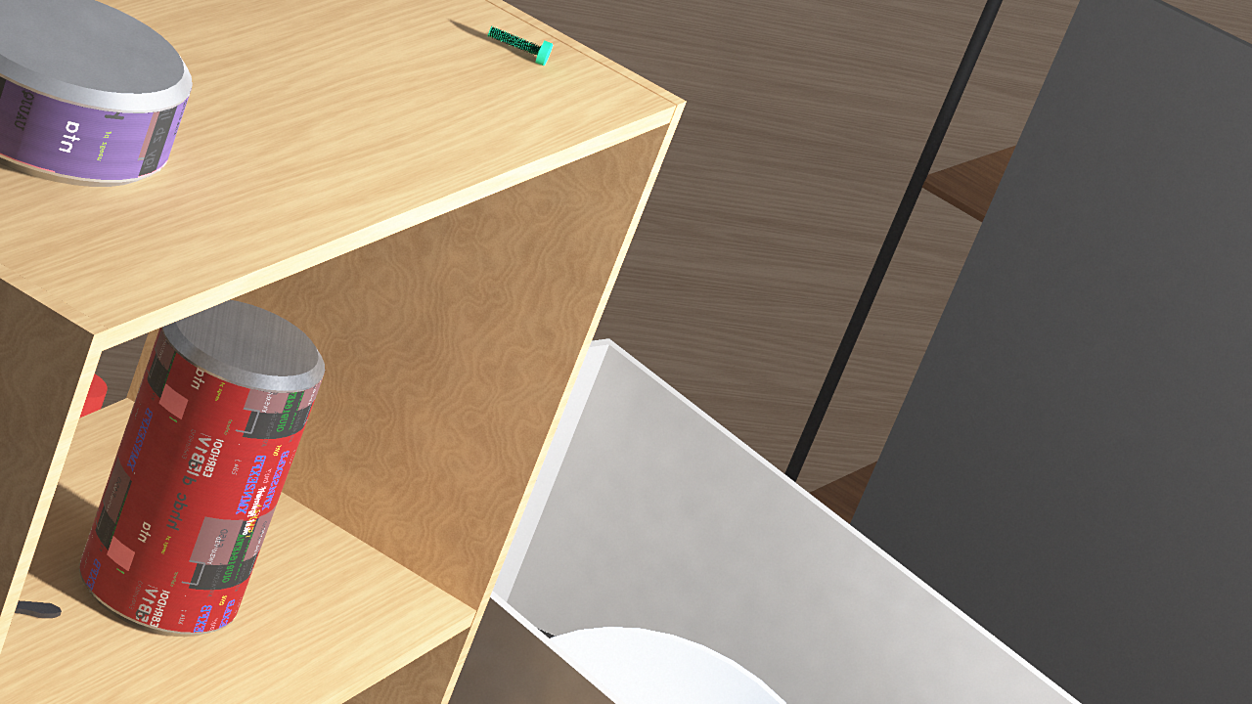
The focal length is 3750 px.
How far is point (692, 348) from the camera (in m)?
4.913
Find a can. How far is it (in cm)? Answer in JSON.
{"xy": [201, 468], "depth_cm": 144.6}
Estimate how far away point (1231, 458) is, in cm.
187.7
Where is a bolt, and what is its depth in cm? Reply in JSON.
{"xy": [522, 44], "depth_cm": 147.3}
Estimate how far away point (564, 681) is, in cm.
164.6
